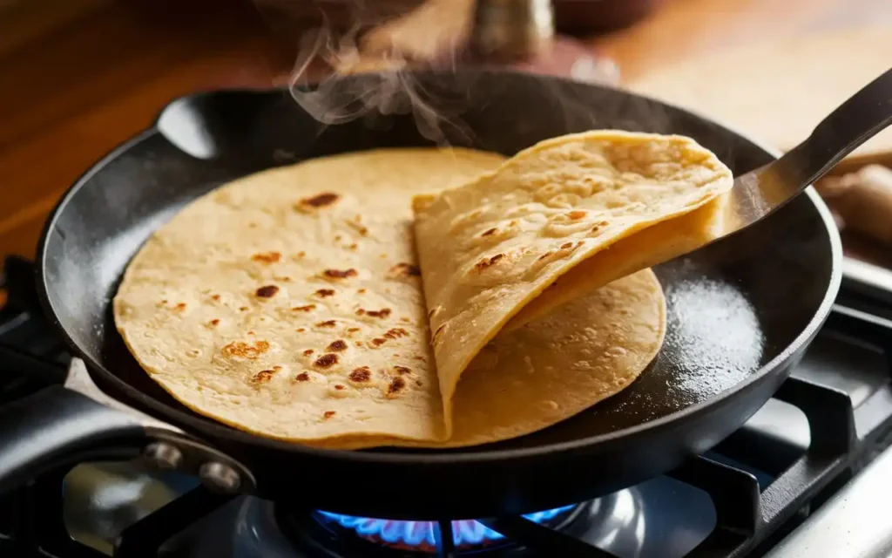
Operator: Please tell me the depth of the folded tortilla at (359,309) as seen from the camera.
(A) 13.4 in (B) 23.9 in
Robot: B
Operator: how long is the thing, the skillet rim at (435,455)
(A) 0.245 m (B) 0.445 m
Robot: A
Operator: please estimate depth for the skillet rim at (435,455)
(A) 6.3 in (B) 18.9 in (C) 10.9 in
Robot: B
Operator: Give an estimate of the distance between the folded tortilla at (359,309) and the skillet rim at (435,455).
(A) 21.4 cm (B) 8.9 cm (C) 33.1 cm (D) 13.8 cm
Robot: D
